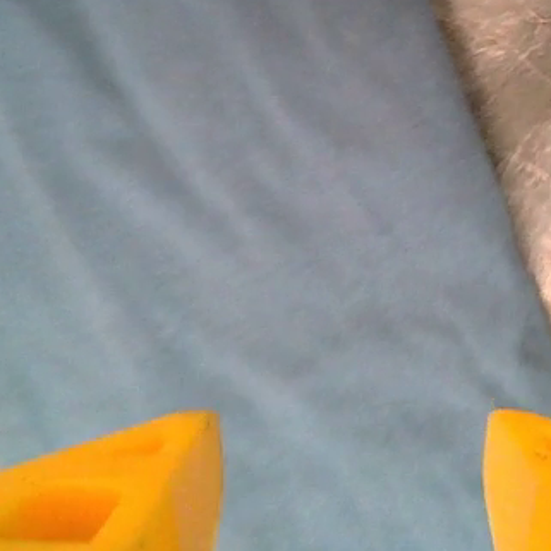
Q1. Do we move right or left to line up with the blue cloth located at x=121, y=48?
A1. Left.

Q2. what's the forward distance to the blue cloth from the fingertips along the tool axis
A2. Around 10.6 centimeters.

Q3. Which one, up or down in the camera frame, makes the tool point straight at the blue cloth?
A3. Up.

